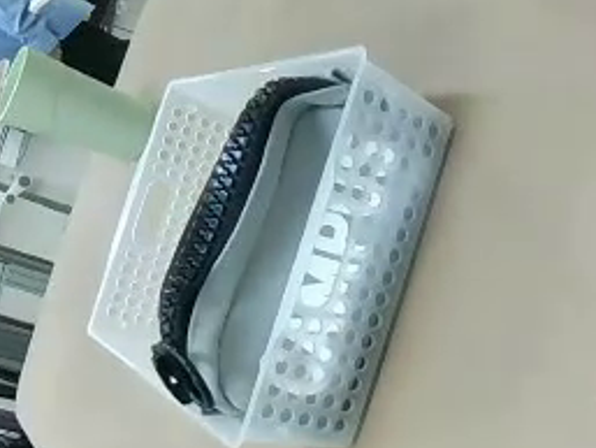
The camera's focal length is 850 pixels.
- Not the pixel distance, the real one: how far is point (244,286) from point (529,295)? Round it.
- 0.15 m
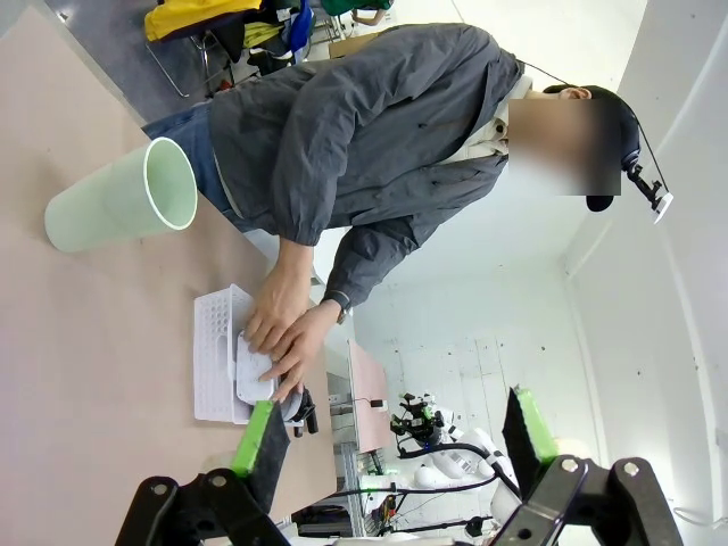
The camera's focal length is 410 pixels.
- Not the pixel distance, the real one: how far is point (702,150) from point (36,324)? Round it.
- 2.58 m
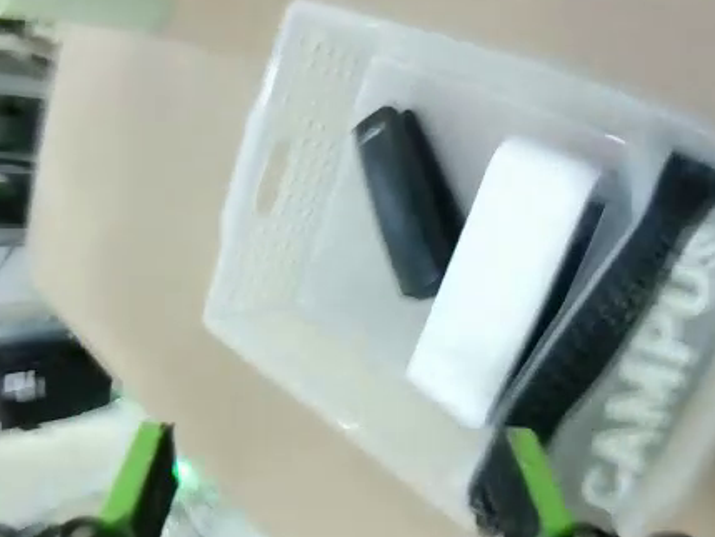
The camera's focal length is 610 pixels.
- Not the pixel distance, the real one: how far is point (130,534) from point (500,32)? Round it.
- 0.29 m
